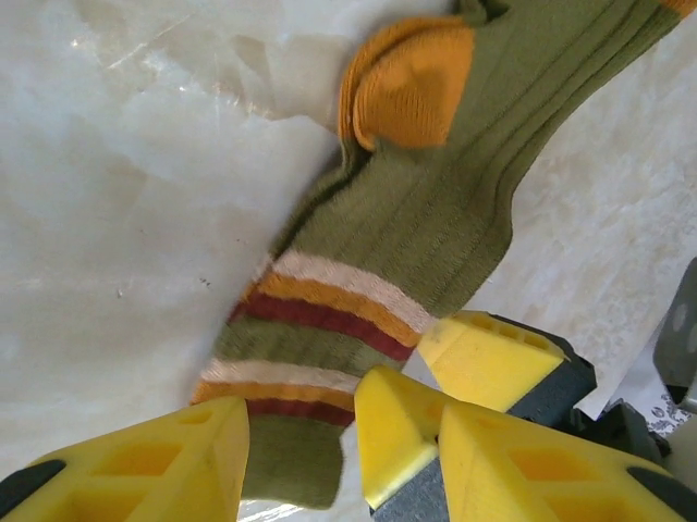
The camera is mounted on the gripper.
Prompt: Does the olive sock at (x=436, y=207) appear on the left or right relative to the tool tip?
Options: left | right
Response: right

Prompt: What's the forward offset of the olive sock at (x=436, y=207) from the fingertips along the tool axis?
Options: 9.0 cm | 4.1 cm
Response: 9.0 cm

